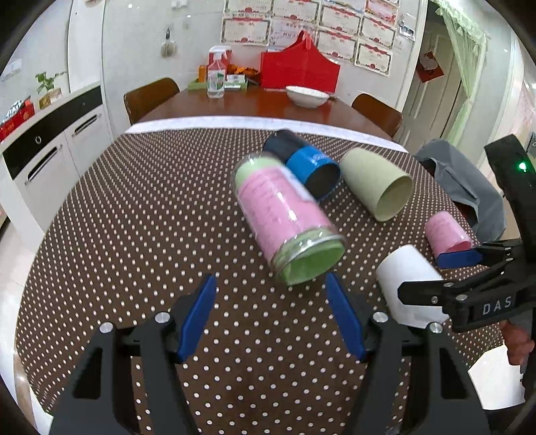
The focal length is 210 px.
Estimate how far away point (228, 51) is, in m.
0.795
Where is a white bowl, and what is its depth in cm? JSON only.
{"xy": [307, 95], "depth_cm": 60.8}
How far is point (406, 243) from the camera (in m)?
0.245
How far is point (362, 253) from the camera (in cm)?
22.5
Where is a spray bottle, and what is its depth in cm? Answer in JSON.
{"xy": [216, 80], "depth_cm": 60.2}
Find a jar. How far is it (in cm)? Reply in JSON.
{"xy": [288, 218], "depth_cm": 16.3}
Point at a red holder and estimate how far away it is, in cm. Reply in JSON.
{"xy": [298, 70], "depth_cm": 82.4}
